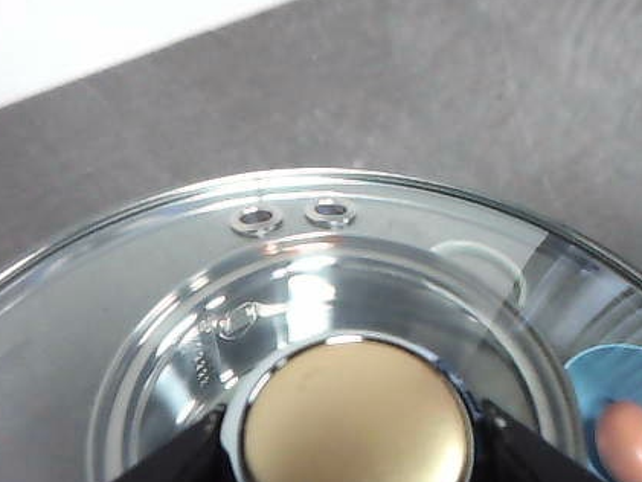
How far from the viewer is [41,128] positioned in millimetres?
696

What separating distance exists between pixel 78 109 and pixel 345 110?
26.6 cm

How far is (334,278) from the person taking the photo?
0.198m

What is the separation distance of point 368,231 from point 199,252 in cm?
4.9

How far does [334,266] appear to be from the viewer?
0.654 ft

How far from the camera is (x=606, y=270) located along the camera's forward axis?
0.194 meters

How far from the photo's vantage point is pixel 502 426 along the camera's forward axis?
0.370 ft

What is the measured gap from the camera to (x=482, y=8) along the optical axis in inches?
32.89

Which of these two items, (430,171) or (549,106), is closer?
(430,171)

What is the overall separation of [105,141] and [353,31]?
0.308m

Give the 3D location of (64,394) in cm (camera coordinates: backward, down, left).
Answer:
(-18.0, 4.0, 6.6)

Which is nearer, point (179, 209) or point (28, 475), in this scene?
point (28, 475)

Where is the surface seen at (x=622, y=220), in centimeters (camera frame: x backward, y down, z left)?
(-60.3, -1.8, -26.6)

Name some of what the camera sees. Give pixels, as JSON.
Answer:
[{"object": "egg", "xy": [633, 444]}, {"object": "glass lid", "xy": [84, 330]}]

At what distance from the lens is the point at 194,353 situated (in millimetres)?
189

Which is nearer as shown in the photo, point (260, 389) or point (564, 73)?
point (260, 389)

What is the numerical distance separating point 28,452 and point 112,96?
60.5cm

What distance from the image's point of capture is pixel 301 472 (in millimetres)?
99
